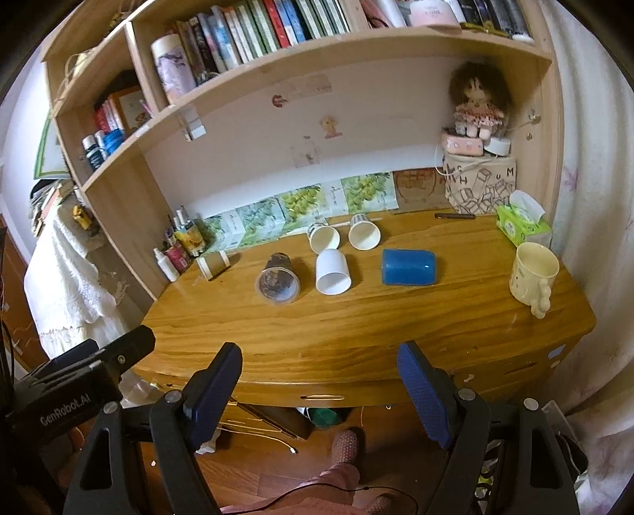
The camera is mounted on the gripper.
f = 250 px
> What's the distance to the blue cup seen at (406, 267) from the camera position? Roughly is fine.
43cm.
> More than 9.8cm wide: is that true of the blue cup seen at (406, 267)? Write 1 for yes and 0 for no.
0
